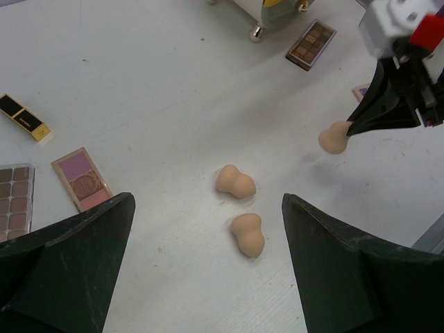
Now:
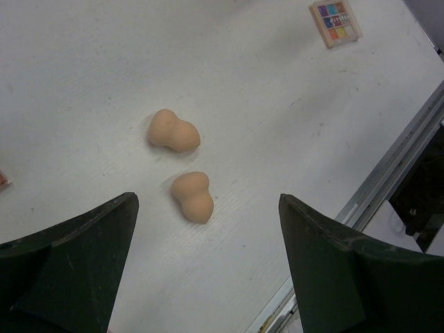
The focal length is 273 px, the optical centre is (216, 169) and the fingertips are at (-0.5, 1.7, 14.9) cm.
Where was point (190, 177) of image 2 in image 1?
[245, 217]
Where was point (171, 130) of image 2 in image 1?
[233, 180]
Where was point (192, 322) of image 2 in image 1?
out of view
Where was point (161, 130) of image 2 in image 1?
[226, 180]
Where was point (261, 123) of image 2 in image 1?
[309, 180]
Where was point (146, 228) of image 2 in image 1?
[207, 256]
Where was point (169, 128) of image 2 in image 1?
[232, 178]
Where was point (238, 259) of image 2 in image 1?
[286, 296]
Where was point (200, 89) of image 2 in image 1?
[258, 152]
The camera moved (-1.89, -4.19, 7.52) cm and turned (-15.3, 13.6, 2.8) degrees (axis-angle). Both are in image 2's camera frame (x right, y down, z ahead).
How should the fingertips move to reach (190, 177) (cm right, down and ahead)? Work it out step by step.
Same point in image 1: (245, 217)
Lens distortion: small
Without the rotation = (245, 217) rotated by (15.3, -13.6, -2.8) degrees = (180, 143)
Disparity in y = 143 - 177 = -34 px
Pixels from centre = 143 - 169 = -26 px
Depth = (focal length * move down - pixels from centre * move ahead) / disparity = (273 * (-4.19) - (-26) * 7.52) / (-34) = (-1143.87 - (-195.52)) / (-34) = -948.35 / (-34) = 27.9 cm
Right of the camera = (x - centre x) * depth / focal length = (190 - 216) * 27.9 / 273 = -2.7 cm
Down from the camera = (y - centre y) * depth / focal length = (177 - 169) * 27.9 / 273 = 0.8 cm
Offset = (right, down, depth) - fingertips = (-2.7, 0.8, 27.9) - (-0.5, 1.7, 14.9) = (-2.2, -0.9, 13.0) cm
Between the fingers? no
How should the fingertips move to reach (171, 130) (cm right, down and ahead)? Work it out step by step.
Same point in image 1: (233, 180)
Lens distortion: small
Without the rotation = (233, 180) rotated by (15.3, -13.6, -2.8) degrees = (166, 106)
Disparity in y = 106 - 130 = -24 px
Pixels from centre = 106 - 169 = -63 px
Depth = (focal length * move down - pixels from centre * move ahead) / disparity = (273 * (-4.19) - (-63) * 7.52) / (-24) = (-1143.87 - (-473.76)) / (-24) = -670.11 / (-24) = 27.9 cm
Right of the camera = (x - centre x) * depth / focal length = (171 - 216) * 27.9 / 273 = -4.6 cm
Down from the camera = (y - centre y) * depth / focal length = (130 - 169) * 27.9 / 273 = -4.0 cm
Offset = (right, down, depth) - fingertips = (-4.6, -4.0, 27.9) - (-0.5, 1.7, 14.9) = (-4.1, -5.7, 13.0) cm
Between the fingers? no
